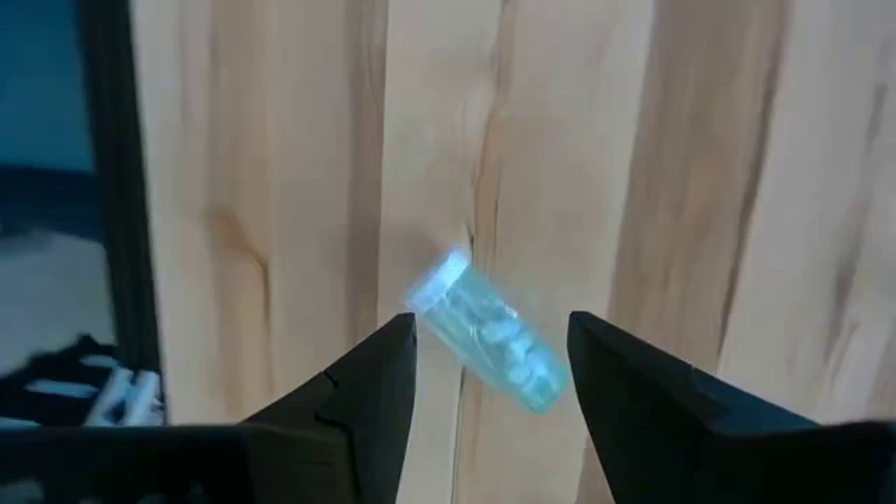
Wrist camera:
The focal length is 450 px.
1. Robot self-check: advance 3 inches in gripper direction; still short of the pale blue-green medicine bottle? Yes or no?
No
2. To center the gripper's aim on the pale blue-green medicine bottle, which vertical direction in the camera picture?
Down
